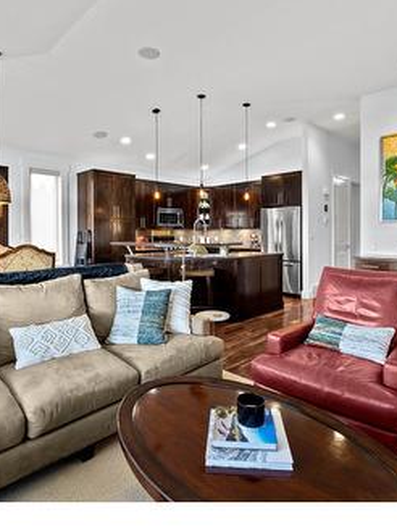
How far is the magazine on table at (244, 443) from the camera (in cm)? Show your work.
Edges: (204, 454), (292, 454)
True size ≈ 29.6 cm
Size in pixels = 292 - 204 = 88 px
Focal length ≈ 350 px
Depth = focal length * true size / size in pixels = 350 * 29.6 / 88 = 117.7 cm
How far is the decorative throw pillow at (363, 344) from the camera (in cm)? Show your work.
Edges: (341, 333), (390, 347)
True size ≈ 32.1 cm
Size in pixels = sqrt((390 - 341)^2 + (347 - 333)^2) = 51 px
Depth = focal length * true size / size in pixels = 350 * 32.1 / 51 = 220.3 cm
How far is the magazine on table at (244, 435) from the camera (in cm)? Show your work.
Edges: (208, 430), (277, 431)
True size ≈ 25.1 cm
Size in pixels = sqrt((277 - 208)^2 + (431 - 430)^2) = 69 px
Depth = focal length * true size / size in pixels = 350 * 25.1 / 69 = 127.3 cm
